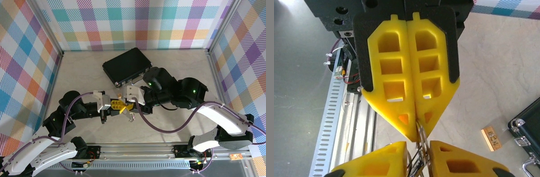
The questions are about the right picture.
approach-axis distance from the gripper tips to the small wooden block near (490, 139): 287 mm.
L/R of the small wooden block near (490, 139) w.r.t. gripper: Right.
